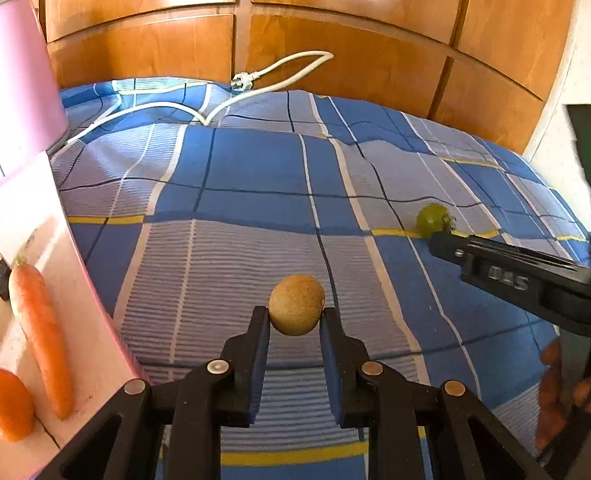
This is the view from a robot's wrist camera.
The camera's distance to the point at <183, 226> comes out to 0.191 m.
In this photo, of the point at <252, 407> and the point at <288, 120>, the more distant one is the point at <288, 120>.
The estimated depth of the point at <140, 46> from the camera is 0.312 m.
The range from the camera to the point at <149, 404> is 0.060 m.
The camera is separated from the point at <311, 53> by 0.319 m.
